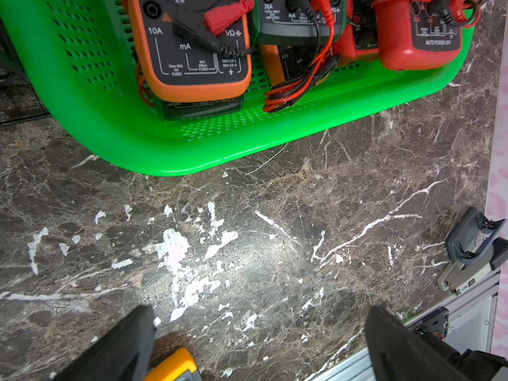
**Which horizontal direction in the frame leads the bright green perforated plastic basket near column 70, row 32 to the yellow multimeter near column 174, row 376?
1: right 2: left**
1: right

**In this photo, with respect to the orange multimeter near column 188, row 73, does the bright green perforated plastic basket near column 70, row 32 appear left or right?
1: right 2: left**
2: left

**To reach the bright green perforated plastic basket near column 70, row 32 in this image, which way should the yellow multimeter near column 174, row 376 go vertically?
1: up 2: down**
1: up

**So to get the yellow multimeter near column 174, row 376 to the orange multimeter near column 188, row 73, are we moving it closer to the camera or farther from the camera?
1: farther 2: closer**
2: closer

